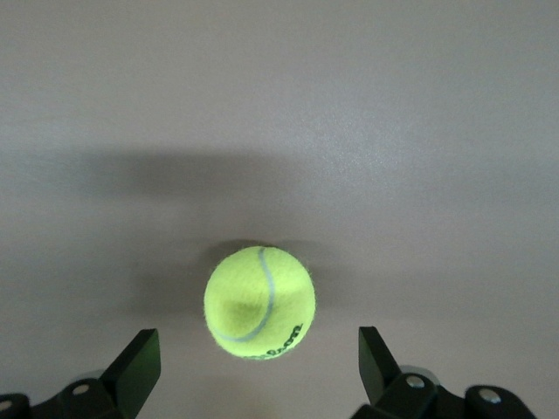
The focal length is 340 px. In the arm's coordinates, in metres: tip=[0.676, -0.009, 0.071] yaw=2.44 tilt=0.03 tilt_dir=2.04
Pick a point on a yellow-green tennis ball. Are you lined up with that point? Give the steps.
Yellow-green tennis ball: pixel (258, 297)
Going straight down, the gripper lands at: (260, 314)
Offset right in the picture ≈ -0.001 m
Offset up in the picture ≈ 0.009 m
Picture right, in the arm's axes = (cos(yaw), sin(yaw)) = (cos(2.44), sin(2.44)) = (-0.764, 0.645)
Picture up, in the arm's axes = (-sin(yaw), cos(yaw)) = (-0.645, -0.764)
Move = offset right × picture right + offset up × picture up = -0.001 × (-0.764, 0.645) + 0.009 × (-0.645, -0.764) = (-0.005, -0.008) m
New position = tip + move = (0.676, -0.009) + (-0.005, -0.008) = (0.671, -0.017) m
Distance to move = √((-0.005)² + (-0.008)²) = 0.009 m
Lined up (within 0.02 m)? 0.009 < 0.02, so yes
